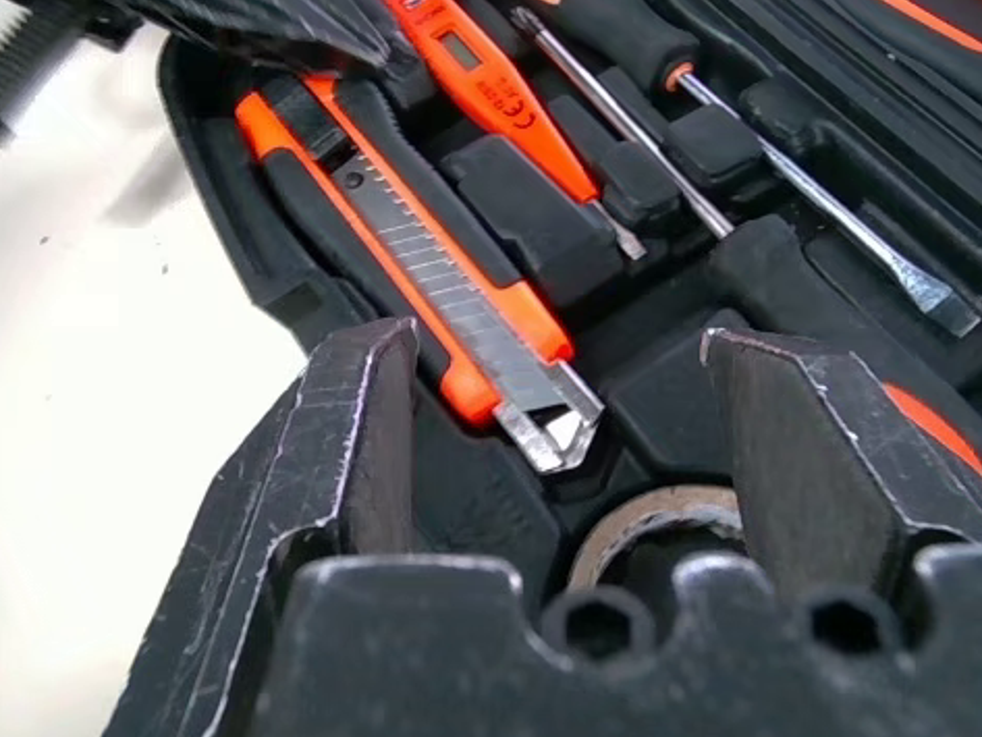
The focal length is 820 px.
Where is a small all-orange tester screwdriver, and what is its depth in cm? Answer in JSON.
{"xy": [472, 69], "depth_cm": 21.8}
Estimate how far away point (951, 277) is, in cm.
18.0
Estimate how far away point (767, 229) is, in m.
0.182
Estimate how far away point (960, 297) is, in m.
0.177
